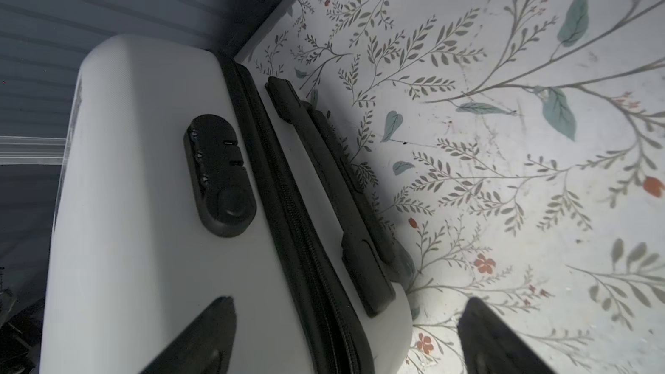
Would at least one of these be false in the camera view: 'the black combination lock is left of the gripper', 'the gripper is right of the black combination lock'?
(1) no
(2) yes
(1)

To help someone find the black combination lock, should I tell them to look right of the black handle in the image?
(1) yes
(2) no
(2)

